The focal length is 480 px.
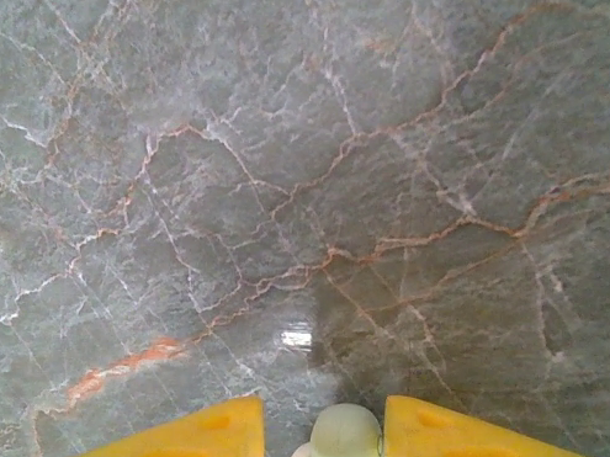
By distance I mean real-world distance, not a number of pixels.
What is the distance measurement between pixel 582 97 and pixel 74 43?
0.311 feet

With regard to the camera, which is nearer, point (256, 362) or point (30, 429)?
point (256, 362)

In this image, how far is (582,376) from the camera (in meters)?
0.08

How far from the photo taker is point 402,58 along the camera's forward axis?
0.07 metres

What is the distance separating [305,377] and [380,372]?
0.057 feet

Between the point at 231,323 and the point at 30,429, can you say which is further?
the point at 30,429

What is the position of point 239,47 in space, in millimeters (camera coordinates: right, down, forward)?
(-12, -32, 86)

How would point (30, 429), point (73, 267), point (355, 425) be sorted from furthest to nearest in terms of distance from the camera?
point (30, 429)
point (73, 267)
point (355, 425)

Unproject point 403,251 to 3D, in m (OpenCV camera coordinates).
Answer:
(0.018, 0.004, 0.086)

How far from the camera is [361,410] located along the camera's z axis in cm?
9.9

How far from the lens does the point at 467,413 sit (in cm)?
9.1

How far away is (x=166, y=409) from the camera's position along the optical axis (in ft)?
0.41

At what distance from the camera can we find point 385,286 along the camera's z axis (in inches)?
3.51

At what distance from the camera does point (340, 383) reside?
0.10 metres

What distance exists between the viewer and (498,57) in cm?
7.0

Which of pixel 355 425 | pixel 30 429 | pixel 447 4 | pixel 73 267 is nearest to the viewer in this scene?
pixel 447 4

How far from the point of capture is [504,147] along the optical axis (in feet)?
0.24

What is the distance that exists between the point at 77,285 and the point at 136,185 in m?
0.04

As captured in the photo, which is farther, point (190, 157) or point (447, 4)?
point (190, 157)

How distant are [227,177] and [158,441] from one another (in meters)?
0.05

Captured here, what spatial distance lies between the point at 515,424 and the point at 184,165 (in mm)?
82

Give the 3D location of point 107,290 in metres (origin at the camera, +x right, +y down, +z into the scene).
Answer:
(-0.049, 0.015, 0.121)

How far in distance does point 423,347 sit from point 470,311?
12 millimetres
